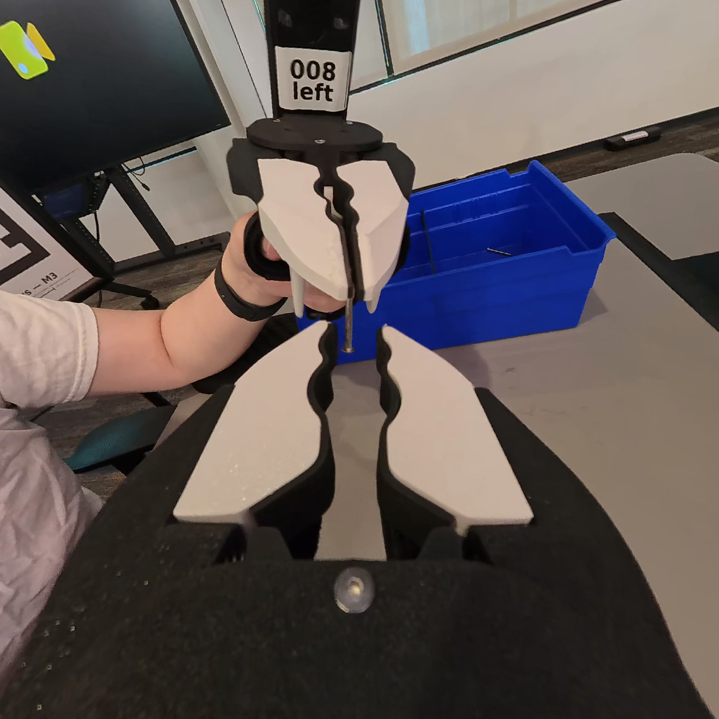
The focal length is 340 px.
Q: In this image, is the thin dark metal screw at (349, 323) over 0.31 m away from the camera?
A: no
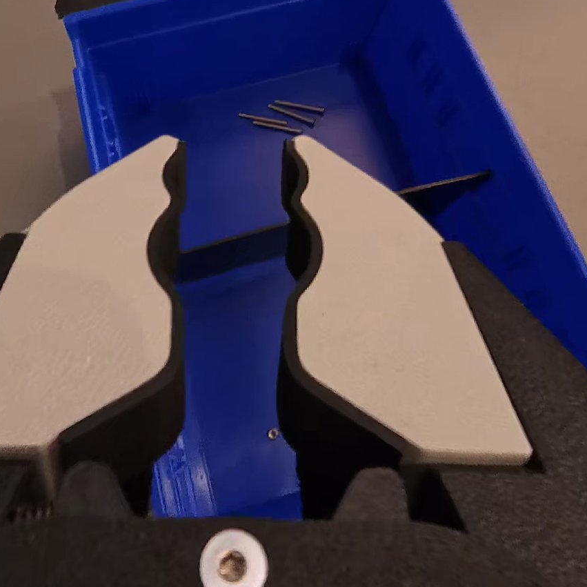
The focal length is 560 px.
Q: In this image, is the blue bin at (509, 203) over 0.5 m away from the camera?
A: no
